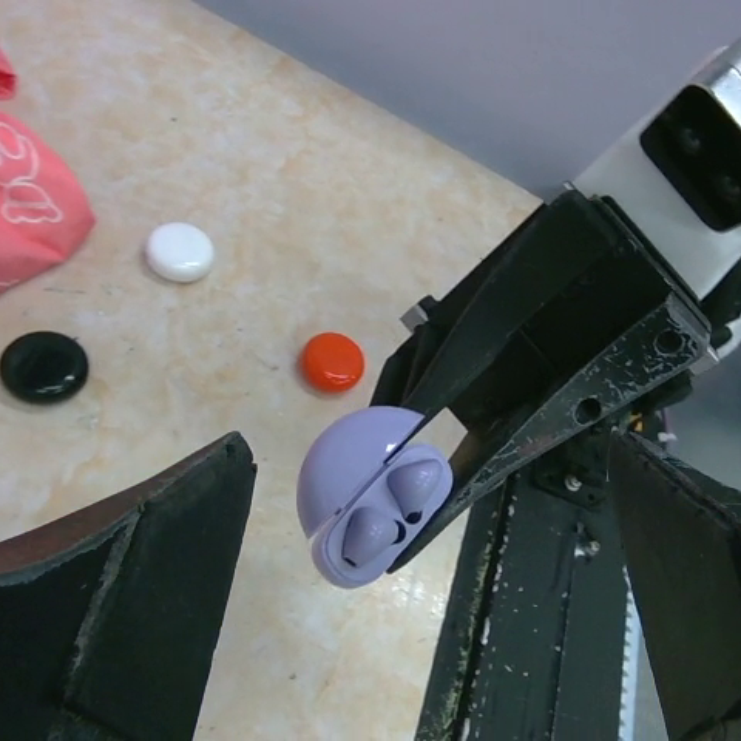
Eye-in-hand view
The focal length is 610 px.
### Estimate the left/right move needed to align the gripper with the pink cloth seen at x=10, y=212.
1. right 27.2 cm
2. left 27.2 cm
2. left 27.2 cm

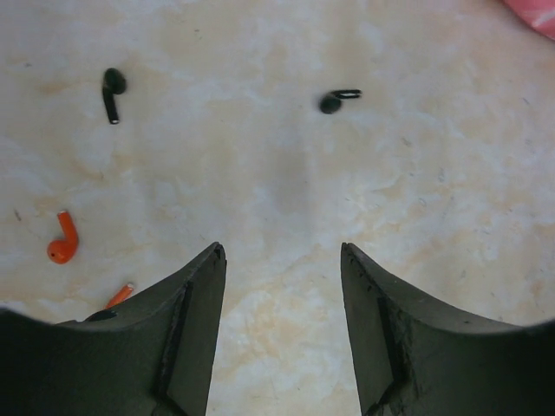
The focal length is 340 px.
### Estimate the left/right move needed to align the gripper with the small orange earbud seen at x=61, y=250.
1. right 13.9 cm
2. left 13.9 cm
2. left 13.9 cm

